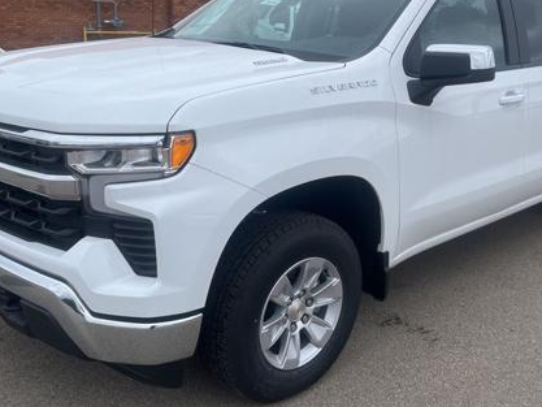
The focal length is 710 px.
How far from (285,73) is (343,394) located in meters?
1.44

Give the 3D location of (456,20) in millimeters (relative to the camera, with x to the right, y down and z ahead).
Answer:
(1001, -988, 3710)

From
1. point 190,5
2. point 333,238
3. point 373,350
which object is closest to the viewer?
point 333,238

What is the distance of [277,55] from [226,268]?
106 cm

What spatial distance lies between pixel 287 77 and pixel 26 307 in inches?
50.9

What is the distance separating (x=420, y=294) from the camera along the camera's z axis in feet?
14.0

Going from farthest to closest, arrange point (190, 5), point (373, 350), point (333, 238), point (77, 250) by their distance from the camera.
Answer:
point (190, 5) → point (373, 350) → point (333, 238) → point (77, 250)

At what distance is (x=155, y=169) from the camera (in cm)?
240

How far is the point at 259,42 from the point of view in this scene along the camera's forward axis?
359 cm

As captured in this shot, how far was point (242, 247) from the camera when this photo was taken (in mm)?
2752

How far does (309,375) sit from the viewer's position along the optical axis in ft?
10.3

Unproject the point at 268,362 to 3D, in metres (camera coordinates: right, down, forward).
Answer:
(-0.01, 0.65, 2.96)

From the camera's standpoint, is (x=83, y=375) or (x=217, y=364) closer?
(x=217, y=364)

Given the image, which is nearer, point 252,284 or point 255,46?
point 252,284

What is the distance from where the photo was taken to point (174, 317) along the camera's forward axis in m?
2.51

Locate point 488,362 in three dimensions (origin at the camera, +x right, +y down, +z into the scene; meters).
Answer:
(1.07, 0.78, 3.44)

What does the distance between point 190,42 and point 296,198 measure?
1.20m

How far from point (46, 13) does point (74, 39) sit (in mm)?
1115

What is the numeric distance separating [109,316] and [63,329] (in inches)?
8.3

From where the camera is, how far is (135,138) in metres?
2.37

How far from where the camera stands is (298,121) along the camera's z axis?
2.76 m

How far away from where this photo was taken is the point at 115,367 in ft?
8.78
